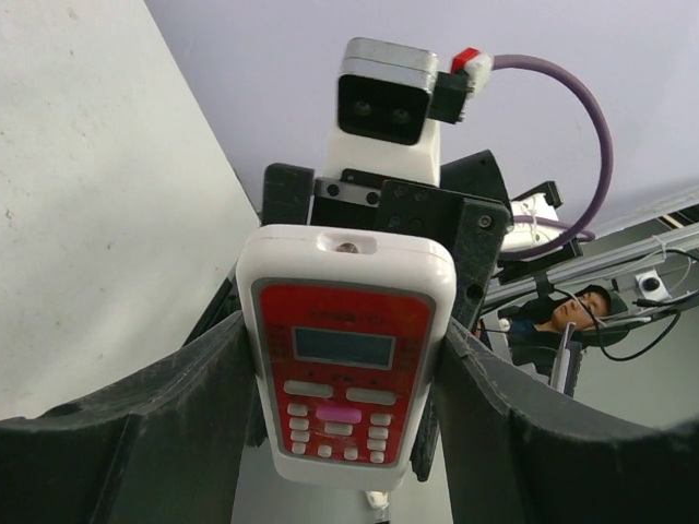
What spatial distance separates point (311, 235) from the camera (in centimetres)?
11.6

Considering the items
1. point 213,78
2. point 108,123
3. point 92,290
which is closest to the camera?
point 92,290

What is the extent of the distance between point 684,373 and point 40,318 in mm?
3153

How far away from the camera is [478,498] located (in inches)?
3.36

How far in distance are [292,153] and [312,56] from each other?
15.3 centimetres

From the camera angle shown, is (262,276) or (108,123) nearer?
(262,276)

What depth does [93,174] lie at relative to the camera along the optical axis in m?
0.430

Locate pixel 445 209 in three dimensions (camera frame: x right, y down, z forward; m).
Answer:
(0.046, -0.025, 0.226)

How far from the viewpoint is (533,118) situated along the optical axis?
29.38 inches

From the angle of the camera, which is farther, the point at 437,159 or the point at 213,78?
the point at 213,78

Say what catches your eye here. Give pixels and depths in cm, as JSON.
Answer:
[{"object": "red button panel", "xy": [344, 366], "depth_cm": 13.6}]

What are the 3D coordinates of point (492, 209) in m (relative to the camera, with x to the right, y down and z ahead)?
(0.065, -0.024, 0.214)

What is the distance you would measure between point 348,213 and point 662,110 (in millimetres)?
715

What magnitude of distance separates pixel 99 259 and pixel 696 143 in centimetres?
86.7

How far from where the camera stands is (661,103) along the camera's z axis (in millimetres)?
716

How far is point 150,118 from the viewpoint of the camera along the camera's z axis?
0.555 metres

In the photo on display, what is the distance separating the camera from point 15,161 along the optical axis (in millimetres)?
356

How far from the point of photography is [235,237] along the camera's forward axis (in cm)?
66.1
